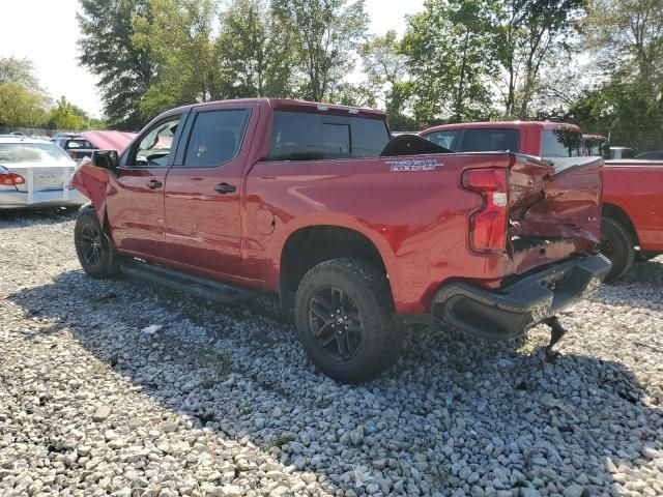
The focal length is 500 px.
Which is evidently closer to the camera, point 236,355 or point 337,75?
point 236,355

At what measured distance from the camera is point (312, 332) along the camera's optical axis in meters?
3.50

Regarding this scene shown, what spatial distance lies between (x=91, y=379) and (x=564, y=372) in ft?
10.8

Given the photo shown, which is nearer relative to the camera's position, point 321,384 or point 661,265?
point 321,384

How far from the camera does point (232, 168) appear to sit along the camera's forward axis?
3.94 meters

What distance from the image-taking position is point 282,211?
357cm

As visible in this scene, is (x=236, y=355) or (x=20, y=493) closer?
(x=20, y=493)

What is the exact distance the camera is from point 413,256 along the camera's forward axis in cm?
292

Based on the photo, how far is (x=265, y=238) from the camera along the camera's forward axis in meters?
3.75

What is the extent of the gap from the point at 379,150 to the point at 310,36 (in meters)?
29.7

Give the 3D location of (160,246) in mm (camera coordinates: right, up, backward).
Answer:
(-1646, 15, -4836)

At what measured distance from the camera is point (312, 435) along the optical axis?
2.82 m

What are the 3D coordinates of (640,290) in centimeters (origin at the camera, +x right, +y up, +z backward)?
(350, -48, -570)

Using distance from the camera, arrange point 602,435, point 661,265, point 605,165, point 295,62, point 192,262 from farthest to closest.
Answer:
point 295,62 > point 661,265 > point 605,165 > point 192,262 > point 602,435

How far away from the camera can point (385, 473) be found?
249 cm

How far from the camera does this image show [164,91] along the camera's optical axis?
39.8 metres

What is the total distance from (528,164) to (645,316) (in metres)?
2.94

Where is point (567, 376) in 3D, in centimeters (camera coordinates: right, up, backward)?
(163, -89, -349)

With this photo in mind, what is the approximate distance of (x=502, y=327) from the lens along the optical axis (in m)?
2.72

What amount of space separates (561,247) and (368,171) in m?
1.51

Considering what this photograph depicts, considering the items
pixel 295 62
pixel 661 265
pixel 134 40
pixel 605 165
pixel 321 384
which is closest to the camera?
pixel 321 384

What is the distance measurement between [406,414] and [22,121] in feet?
200

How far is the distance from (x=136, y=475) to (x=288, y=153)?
98.2 inches
